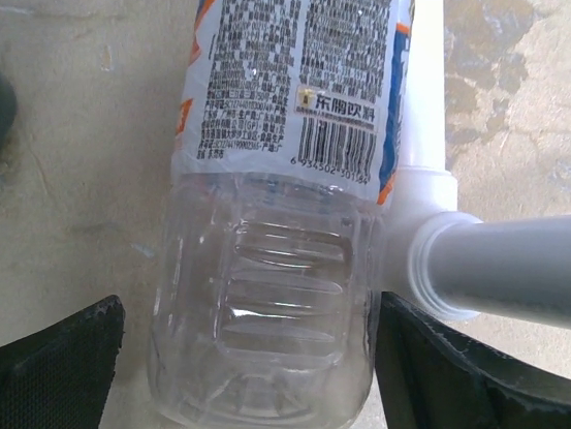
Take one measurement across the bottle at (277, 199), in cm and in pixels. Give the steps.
Physical span: about 5.5 cm
Edges: (173, 187), (382, 211)
Span in the image = sqrt((382 - 173)^2 + (211 - 187)^2) = 210 px
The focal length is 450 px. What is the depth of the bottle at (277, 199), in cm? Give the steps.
Distance = focal length * physical span / span in the image = 450 * 5.5 / 210 = 11.8 cm
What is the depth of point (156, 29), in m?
0.170
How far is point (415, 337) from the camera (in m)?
0.105
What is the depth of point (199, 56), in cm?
11.7
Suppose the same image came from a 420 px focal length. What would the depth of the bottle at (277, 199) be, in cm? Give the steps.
Distance = focal length * physical span / span in the image = 420 * 5.5 / 210 = 11.0 cm
